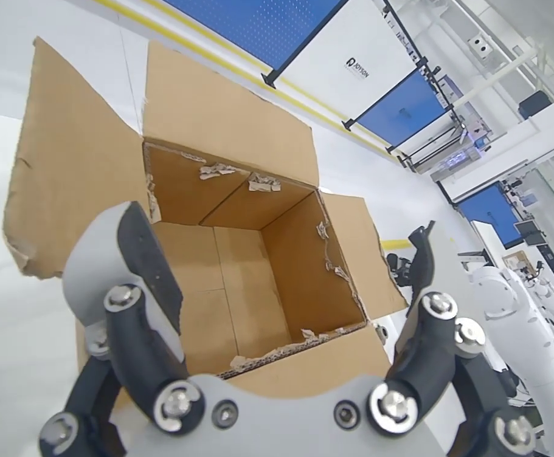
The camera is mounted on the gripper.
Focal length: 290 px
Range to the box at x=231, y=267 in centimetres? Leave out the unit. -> 49.7
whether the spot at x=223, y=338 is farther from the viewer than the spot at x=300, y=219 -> nope
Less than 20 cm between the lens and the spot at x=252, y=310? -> nope
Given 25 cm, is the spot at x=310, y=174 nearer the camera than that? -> nope
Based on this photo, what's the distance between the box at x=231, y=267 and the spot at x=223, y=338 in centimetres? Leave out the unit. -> 11.6
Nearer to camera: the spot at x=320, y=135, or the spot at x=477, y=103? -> spot at x=320, y=135
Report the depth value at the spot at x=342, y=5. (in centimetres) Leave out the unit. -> 210.0
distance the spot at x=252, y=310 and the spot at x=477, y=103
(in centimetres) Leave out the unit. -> 681.4
